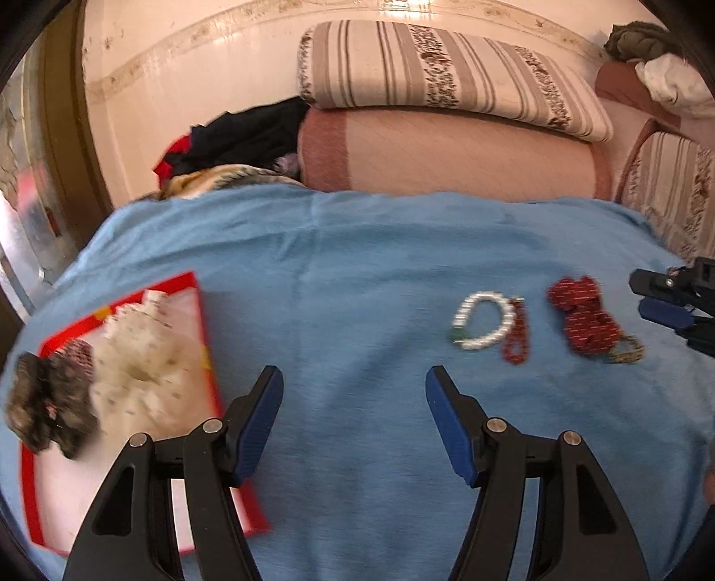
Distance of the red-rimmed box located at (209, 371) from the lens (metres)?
about 0.166 m

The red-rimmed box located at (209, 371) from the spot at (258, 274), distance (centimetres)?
about 15.5 cm

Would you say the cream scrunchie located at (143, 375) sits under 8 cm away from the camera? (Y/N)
N

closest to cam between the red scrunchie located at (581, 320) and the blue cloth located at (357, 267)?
the red scrunchie

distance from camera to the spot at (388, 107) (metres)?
about 0.439 m

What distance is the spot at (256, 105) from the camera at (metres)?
about 0.620 m

